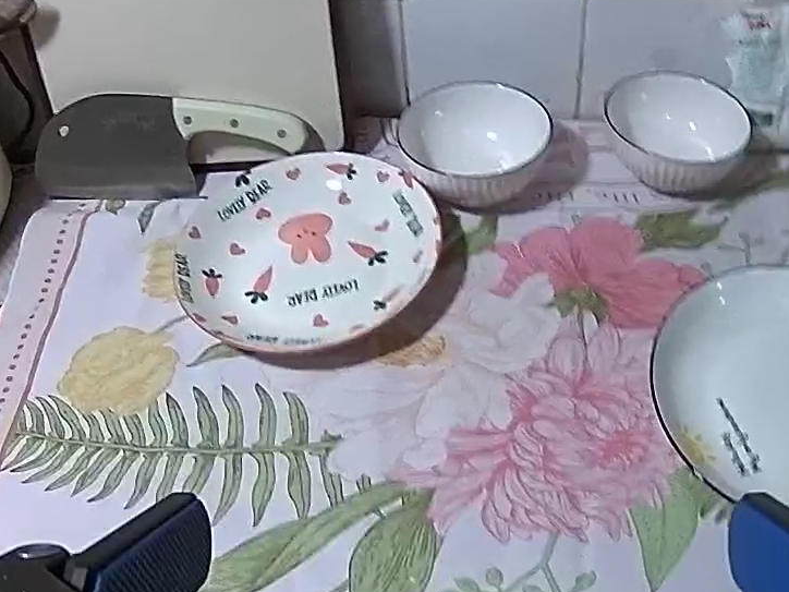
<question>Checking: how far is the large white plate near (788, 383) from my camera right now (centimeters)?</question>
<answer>51.5 cm</answer>
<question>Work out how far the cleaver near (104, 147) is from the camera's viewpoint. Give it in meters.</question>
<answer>0.630 m</answer>
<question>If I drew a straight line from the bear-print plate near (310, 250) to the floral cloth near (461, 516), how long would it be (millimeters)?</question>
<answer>242 mm</answer>
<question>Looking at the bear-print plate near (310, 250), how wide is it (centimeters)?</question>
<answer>19.5 cm</answer>
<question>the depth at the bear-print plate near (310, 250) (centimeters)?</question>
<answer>60.5 cm</answer>
